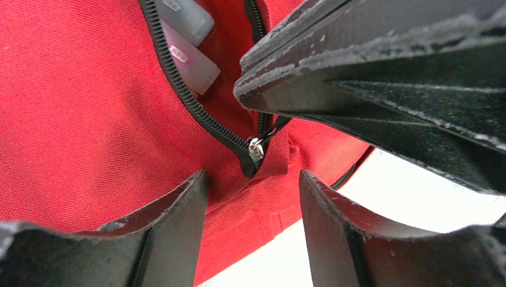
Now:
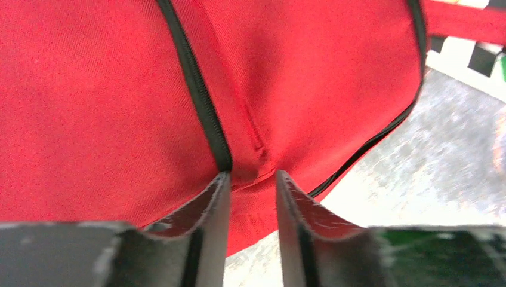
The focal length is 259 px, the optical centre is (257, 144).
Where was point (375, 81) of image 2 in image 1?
hidden
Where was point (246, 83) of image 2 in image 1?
hidden
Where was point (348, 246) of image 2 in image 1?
on the gripper
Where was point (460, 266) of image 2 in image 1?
on the gripper
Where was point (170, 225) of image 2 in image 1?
on the gripper
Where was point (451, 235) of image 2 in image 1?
on the gripper
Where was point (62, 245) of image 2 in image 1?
on the gripper
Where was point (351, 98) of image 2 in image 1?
hidden
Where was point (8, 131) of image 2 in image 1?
out of view
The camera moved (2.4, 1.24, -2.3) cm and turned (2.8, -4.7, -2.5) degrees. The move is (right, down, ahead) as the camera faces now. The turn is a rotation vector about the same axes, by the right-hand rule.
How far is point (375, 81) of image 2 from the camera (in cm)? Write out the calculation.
In image 1: hidden, so can't triangulate
Depth by eye ≈ 20.8 cm
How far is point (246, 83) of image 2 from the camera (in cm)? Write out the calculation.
In image 1: hidden, so can't triangulate
Depth by eye ≈ 17.2 cm
